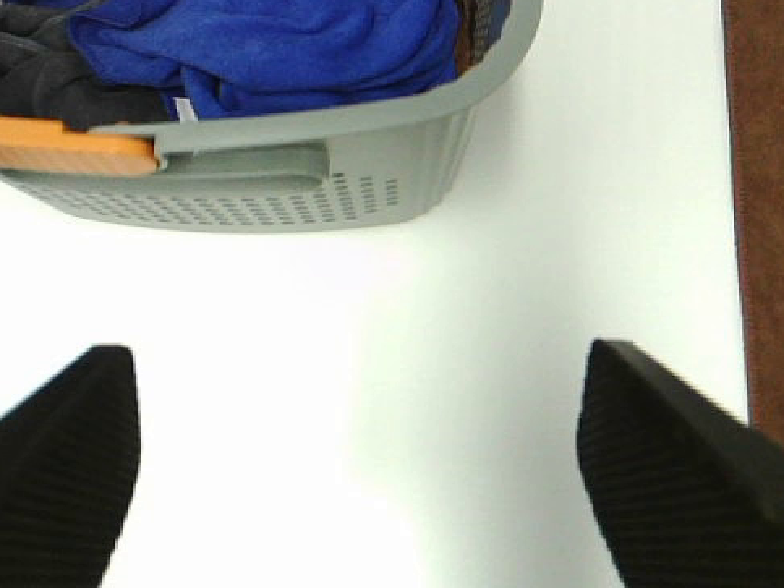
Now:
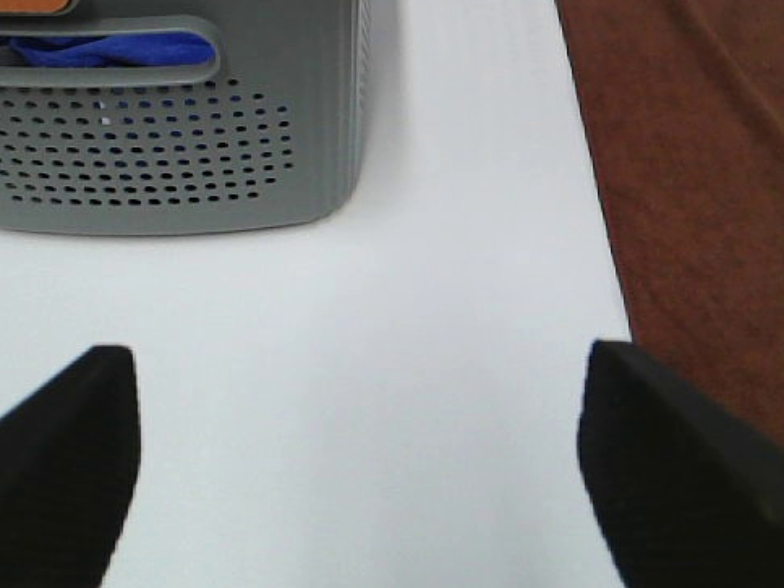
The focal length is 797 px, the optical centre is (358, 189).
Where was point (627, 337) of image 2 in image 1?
[741, 375]
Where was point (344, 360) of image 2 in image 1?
[445, 389]
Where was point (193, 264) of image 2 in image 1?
[288, 268]
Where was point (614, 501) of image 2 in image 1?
on the gripper
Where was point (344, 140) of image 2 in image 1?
[453, 169]
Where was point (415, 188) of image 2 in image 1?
[524, 176]
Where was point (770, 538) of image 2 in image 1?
on the gripper
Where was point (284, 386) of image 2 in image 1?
[387, 415]
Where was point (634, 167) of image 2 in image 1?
[778, 152]
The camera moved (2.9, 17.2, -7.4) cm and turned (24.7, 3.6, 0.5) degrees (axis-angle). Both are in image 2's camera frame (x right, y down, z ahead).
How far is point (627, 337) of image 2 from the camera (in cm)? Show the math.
Match in image 1: (741, 375)
Lens distortion: small
Corrected for the turn = (741, 375) rotated by (-24.7, -3.6, -0.5) degrees = (762, 789)
Disparity in y = 789 − 337 = 452 px
Pixels from centre = 789 − 189 = 600 px
Depth = (focal length × move down − pixels from centre × move ahead) / disparity = (797 × 17.2 − 600 × (-7.4)) / 452 = (13708.4 − (-4440)) / 452 = 18148.4 / 452 = 40.2 cm
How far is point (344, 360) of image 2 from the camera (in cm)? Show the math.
Match in image 1: (445, 389)
Lens distortion: small
Corrected for the turn = (445, 389) rotated by (-24.7, -3.6, -0.5) degrees = (413, 826)
Disparity in y = 826 − 360 = 466 px
Pixels from centre = 826 − 189 = 637 px
Depth = (focal length × move down − pixels from centre × move ahead) / disparity = (797 × 17.2 − 637 × (-7.4)) / 466 = (13708.4 − (-4713.8)) / 466 = 18422.2 / 466 = 39.5 cm
